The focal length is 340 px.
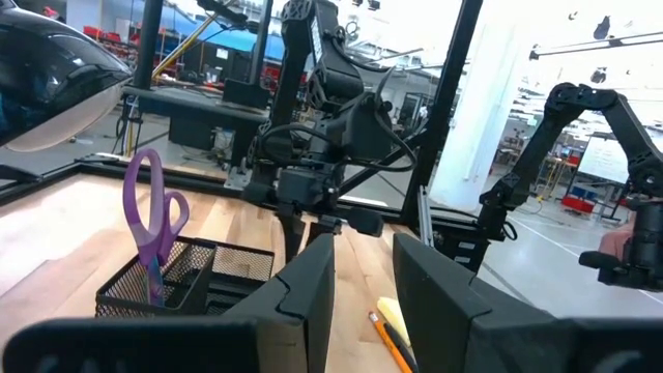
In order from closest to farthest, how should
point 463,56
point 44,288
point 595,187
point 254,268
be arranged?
point 44,288, point 254,268, point 463,56, point 595,187

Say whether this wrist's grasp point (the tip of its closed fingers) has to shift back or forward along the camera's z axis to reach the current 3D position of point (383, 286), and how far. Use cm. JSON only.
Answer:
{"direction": "forward", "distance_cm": 31.9}

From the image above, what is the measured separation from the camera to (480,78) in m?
2.745

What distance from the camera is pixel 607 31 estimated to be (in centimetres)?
280.3

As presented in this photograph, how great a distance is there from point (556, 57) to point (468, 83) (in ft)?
3.645

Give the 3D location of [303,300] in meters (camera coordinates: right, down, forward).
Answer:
(-0.006, 0.021, 0.063)

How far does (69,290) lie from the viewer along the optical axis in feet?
0.988

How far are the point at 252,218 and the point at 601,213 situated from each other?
4308 mm

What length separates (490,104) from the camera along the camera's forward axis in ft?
9.118

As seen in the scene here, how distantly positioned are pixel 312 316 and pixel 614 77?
3.845 metres

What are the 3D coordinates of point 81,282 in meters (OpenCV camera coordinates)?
(-0.239, 0.087, 0.314)

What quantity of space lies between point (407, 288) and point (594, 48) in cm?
379.6

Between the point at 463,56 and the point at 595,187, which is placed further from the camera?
the point at 595,187

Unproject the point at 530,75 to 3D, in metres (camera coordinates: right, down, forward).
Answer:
(1.966, -1.151, 3.327)

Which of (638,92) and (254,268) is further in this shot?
(638,92)

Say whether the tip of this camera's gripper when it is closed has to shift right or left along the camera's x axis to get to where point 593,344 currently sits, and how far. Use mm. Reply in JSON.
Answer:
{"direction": "right", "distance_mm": 17}

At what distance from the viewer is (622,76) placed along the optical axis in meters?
2.835

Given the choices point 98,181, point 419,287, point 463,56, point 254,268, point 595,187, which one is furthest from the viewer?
point 595,187

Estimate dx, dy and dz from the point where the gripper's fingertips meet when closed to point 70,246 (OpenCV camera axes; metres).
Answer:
(-0.294, 0.041, 0.248)

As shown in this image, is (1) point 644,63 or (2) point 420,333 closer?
(2) point 420,333

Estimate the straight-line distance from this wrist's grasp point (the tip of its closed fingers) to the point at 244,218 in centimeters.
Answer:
44.3

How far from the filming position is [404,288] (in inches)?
3.59

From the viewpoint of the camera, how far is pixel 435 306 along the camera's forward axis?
0.072m

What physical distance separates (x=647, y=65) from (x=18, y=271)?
3868mm

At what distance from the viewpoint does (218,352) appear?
0.035 m

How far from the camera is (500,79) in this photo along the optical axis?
2.720 meters
